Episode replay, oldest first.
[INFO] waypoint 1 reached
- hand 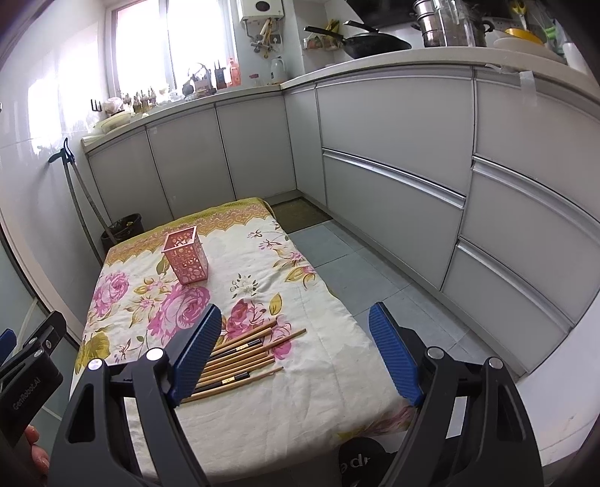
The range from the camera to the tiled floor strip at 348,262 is 95 centimeters.
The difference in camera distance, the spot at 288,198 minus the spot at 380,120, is 90 centimeters.
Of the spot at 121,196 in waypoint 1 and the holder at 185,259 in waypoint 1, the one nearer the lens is the holder at 185,259 in waypoint 1.
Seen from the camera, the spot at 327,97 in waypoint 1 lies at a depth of 81 centimeters.
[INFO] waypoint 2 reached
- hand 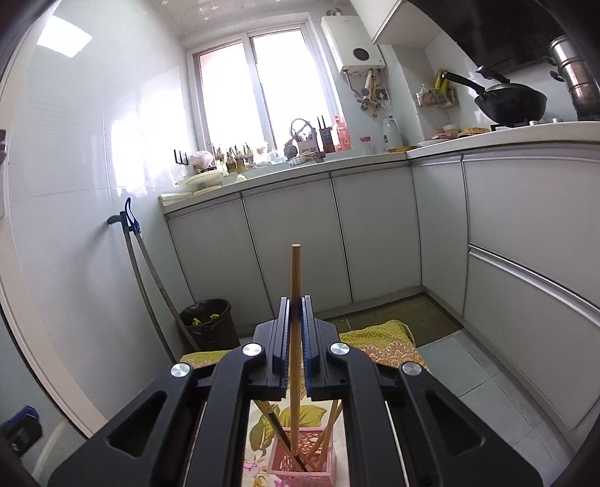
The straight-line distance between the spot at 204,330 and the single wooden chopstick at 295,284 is 81 centimeters.
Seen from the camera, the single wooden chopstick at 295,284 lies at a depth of 12 centimeters.
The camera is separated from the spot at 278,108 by 151 centimeters.
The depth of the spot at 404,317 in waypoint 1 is 68 centimeters.
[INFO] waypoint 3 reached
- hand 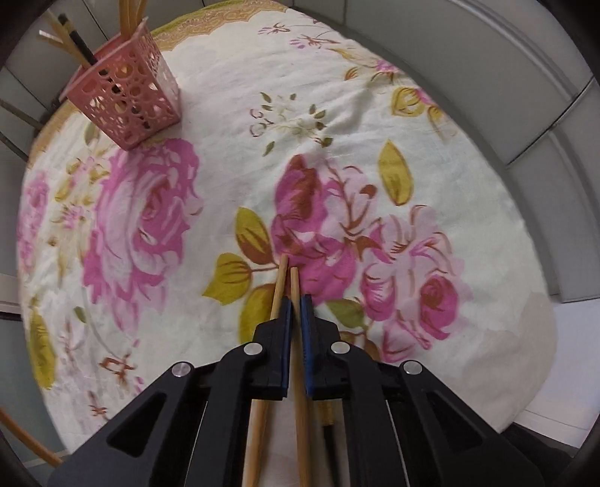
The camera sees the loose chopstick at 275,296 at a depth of 13 centimeters.
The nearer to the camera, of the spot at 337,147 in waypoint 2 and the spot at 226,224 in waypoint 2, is the spot at 226,224 in waypoint 2.
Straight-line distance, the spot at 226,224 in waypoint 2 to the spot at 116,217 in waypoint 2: 51 centimeters.
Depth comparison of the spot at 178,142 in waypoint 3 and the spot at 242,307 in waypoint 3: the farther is the spot at 178,142 in waypoint 3.
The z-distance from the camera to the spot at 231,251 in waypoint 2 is 104 centimeters.
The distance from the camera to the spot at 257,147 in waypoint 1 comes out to 125 centimeters.
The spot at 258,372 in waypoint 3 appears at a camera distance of 7 centimeters.
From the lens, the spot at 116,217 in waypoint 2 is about 57 centimeters away.
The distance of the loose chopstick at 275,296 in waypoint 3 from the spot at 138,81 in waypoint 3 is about 19 centimeters.
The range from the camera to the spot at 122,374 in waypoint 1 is 6 centimeters.
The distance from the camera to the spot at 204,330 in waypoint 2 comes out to 79 centimeters.
